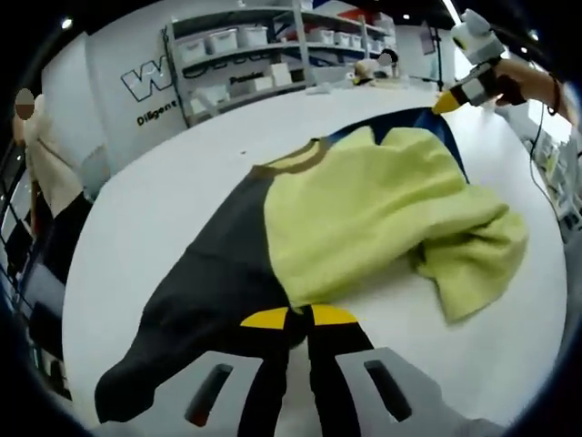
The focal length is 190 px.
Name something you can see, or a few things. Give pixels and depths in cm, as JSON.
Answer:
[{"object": "garment", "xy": [364, 218], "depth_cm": 14.1}]

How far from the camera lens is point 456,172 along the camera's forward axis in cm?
12.3

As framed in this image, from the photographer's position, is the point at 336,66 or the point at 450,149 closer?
the point at 450,149

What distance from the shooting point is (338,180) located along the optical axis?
174 mm

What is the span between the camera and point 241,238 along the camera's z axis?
170mm

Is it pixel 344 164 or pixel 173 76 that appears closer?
pixel 344 164

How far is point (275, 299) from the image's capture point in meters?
0.116

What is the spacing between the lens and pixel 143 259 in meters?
0.175

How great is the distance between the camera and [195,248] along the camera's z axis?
0.564ft

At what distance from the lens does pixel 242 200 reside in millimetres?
212

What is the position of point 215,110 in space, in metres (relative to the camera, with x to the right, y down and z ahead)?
(-0.587, -0.786, 1.171)

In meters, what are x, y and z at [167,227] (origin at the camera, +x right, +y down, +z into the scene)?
(-0.165, 0.012, 0.212)

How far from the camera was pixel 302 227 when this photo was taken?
16.0 cm

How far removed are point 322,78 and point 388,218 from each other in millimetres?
1269

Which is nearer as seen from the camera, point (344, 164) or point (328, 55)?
point (344, 164)

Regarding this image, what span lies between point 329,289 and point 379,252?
4.1cm

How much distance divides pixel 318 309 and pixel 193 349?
0.287 feet

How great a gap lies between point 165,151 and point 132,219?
37.3cm
